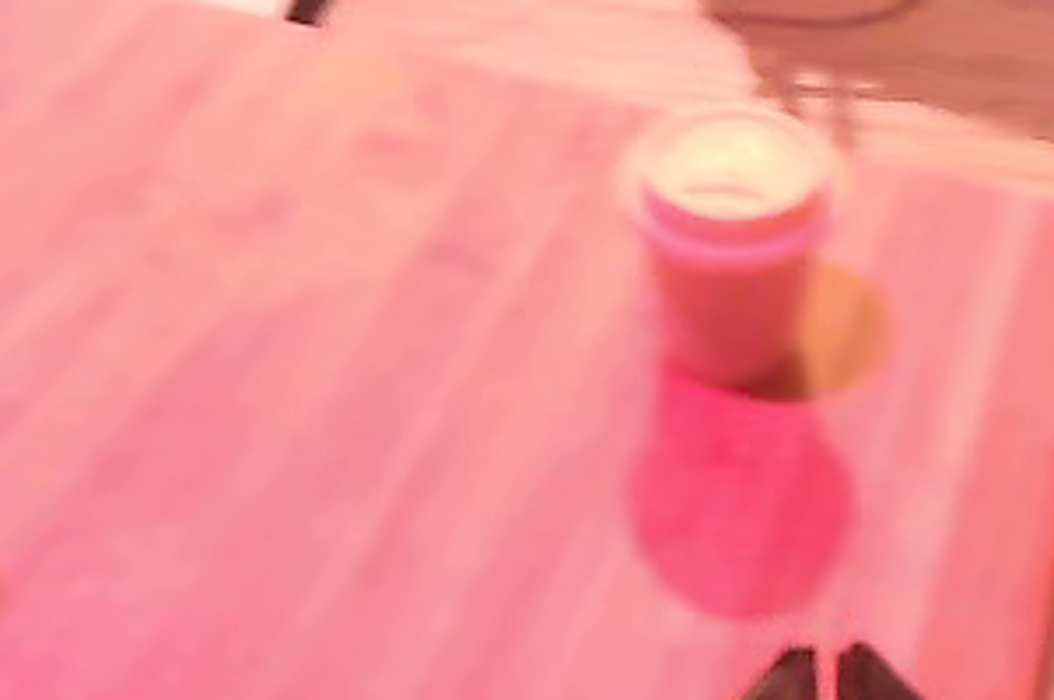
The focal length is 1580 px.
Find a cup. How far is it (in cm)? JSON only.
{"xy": [730, 183], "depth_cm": 25.0}
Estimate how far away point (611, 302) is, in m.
0.288
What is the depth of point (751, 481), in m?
0.262
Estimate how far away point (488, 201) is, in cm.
30.5
